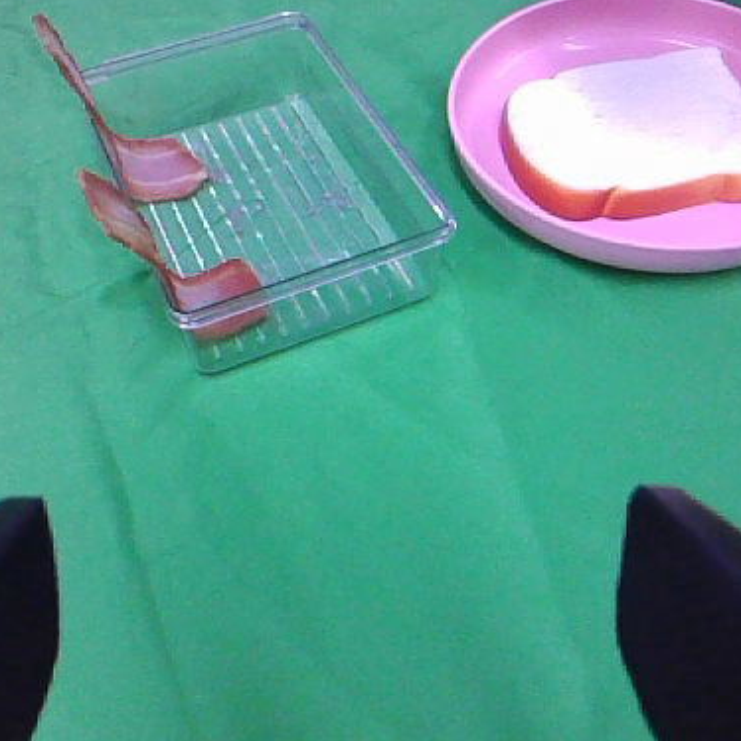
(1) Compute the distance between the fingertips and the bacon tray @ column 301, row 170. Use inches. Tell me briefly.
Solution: Distance from the fingertips to the bacon tray: 17 inches.
